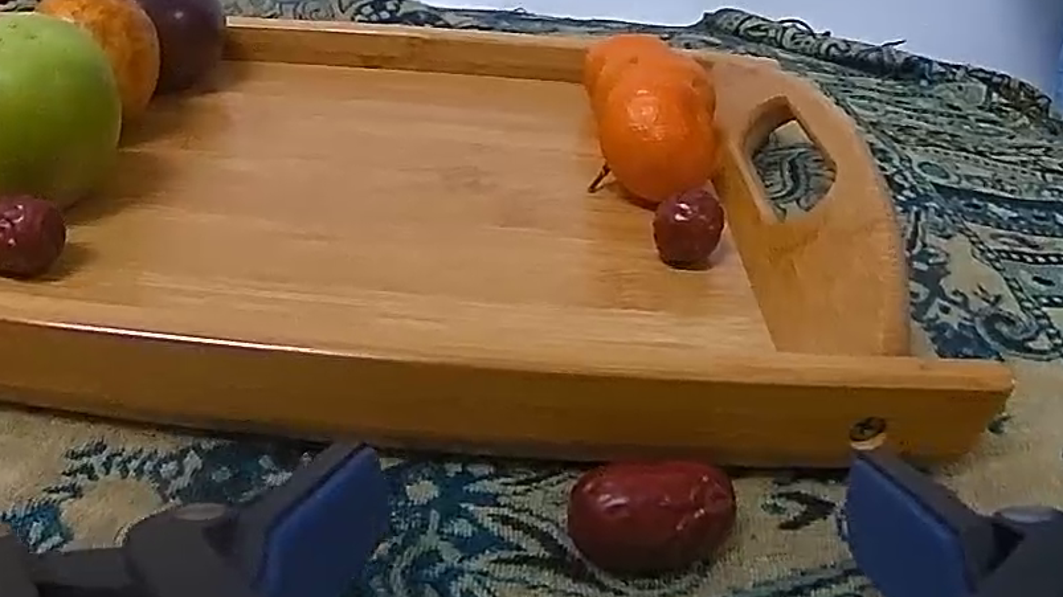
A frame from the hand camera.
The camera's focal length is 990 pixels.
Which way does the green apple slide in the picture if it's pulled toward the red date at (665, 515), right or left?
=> right
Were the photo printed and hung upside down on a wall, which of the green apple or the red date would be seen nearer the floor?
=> the green apple
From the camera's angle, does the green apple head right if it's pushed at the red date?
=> yes
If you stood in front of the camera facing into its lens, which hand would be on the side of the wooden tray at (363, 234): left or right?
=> right
